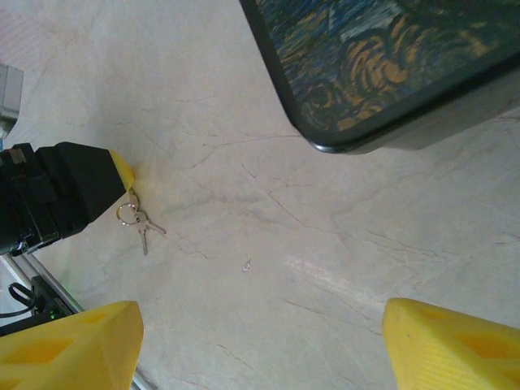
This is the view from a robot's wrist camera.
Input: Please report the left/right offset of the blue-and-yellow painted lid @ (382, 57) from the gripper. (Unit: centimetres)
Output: 2.5 centimetres right.
